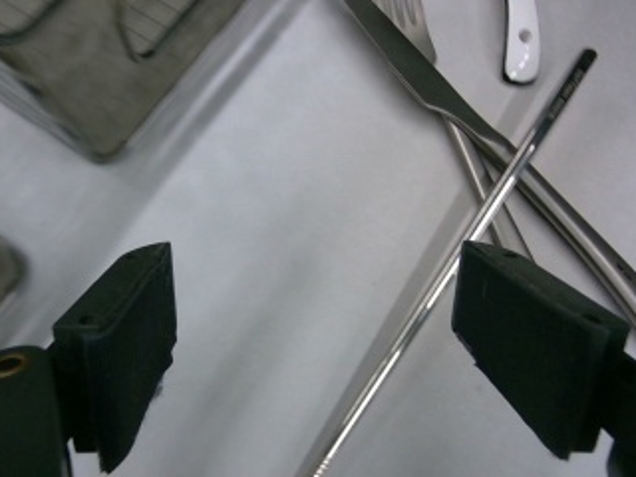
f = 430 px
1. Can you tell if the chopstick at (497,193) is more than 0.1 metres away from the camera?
Yes.
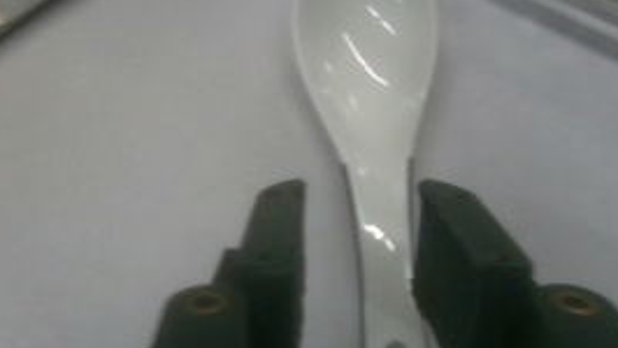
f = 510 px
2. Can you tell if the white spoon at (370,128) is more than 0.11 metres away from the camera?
Yes.
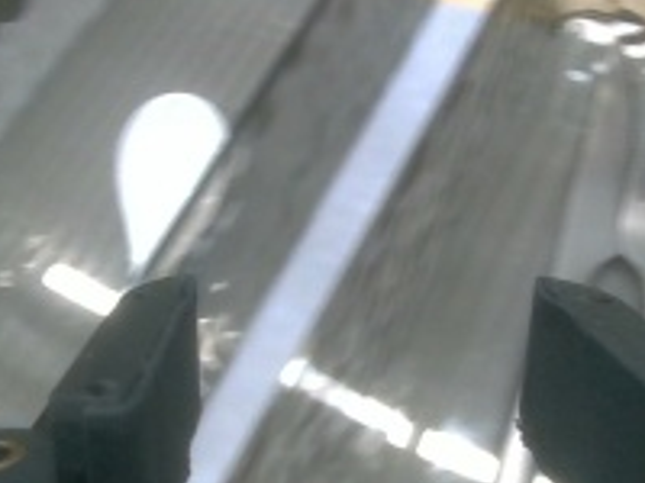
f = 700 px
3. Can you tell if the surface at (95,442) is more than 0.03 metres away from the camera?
Yes.
